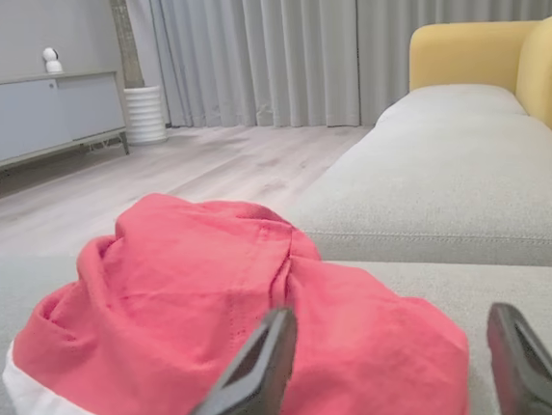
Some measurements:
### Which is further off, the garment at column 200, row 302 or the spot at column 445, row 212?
the spot at column 445, row 212

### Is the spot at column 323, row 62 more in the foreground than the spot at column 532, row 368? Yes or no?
no

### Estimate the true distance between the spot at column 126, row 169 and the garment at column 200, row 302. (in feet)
about 9.5 ft

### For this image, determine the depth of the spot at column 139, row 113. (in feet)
about 12.2 ft

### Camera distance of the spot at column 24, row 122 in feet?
about 9.0 ft

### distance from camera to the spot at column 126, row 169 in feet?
about 9.8 ft

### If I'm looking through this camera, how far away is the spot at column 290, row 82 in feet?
about 13.4 ft

